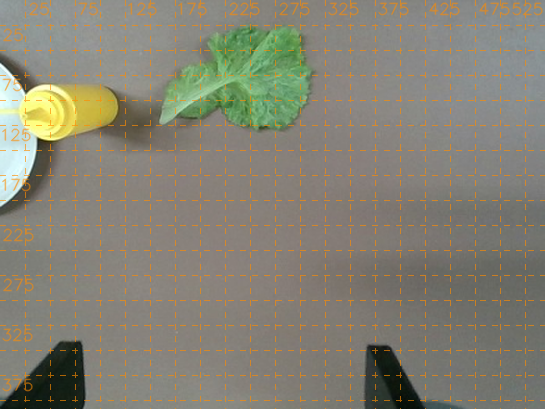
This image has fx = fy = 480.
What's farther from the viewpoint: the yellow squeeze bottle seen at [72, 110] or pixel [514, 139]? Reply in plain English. Pixel [514, 139] is the farther one.
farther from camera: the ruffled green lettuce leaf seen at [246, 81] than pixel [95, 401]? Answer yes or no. No.
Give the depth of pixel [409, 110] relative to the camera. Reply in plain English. About 54.5 cm.
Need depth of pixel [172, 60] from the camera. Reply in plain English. I'd say 52.7 cm.
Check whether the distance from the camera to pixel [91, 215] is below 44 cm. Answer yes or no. No.
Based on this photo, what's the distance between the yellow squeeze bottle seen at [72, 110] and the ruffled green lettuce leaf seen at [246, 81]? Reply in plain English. I get 18.6 cm.
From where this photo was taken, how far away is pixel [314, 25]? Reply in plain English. It's about 52.3 cm away.
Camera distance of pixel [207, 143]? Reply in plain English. I'd say 54.9 cm.
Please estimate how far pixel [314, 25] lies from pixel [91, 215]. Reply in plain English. Approximately 33.7 cm.
